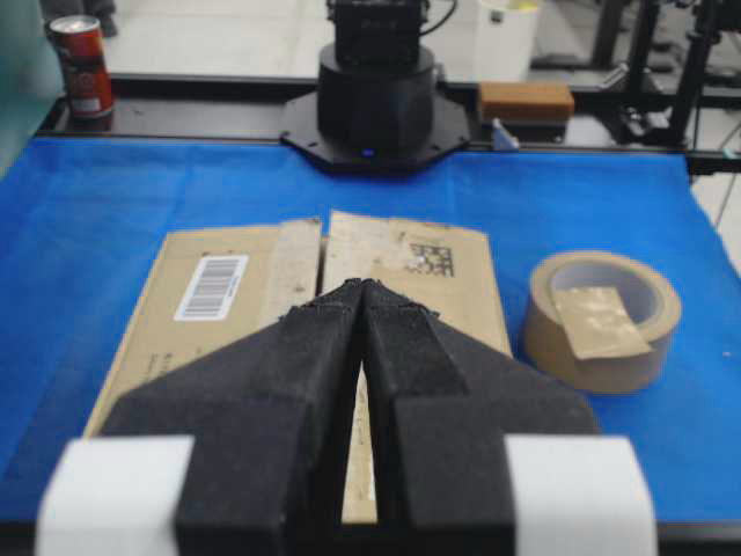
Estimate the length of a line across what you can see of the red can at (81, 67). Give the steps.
Physical size ≈ 4.6 cm
Edge pixels: (64, 72), (104, 62)
Size in the image = √((104 - 64)² + (72 - 62)²) = 41 px
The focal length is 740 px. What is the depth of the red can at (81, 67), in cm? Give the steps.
Distance from the camera = focal length × physical size / size in the image = 740 × 4.6 / 41 = 83.0 cm
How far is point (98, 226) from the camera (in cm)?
68.5
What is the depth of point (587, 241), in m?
0.68
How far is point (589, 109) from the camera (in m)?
0.94
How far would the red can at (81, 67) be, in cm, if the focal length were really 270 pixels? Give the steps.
Distance from the camera = focal length × physical size / size in the image = 270 × 4.6 / 41 = 30.3 cm
